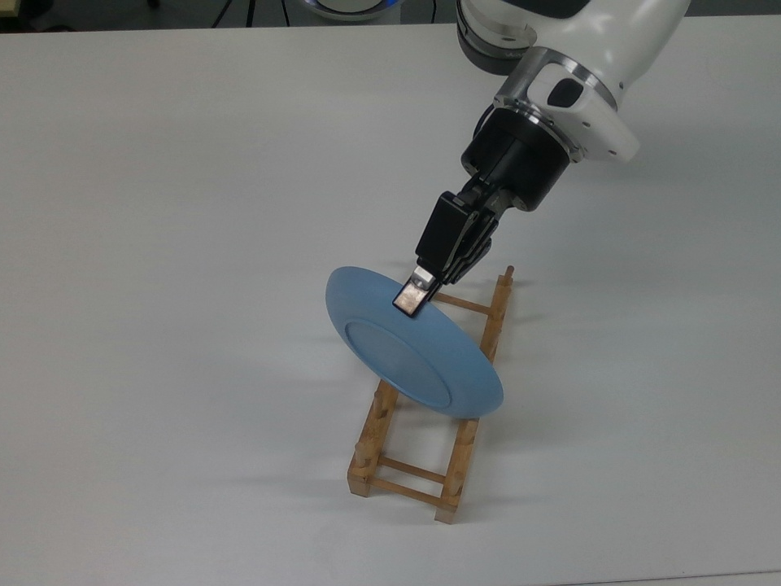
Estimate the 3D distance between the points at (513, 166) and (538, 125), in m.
0.039
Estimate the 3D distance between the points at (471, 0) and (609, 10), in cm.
11.4
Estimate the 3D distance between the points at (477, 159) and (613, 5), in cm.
15.4
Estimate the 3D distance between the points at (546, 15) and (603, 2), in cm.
4.4
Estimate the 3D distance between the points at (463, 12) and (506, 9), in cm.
8.0
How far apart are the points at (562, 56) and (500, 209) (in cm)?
12.8
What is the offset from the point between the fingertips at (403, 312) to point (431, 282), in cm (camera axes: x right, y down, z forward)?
2.3, -2.4, -0.9
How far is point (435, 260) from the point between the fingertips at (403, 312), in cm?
5.6
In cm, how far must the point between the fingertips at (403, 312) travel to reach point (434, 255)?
5.9
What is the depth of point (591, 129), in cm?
52.0
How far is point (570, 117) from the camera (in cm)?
52.8
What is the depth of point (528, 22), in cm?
57.6
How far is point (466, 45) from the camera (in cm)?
68.5
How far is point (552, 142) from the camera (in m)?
0.570
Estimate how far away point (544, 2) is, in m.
0.550
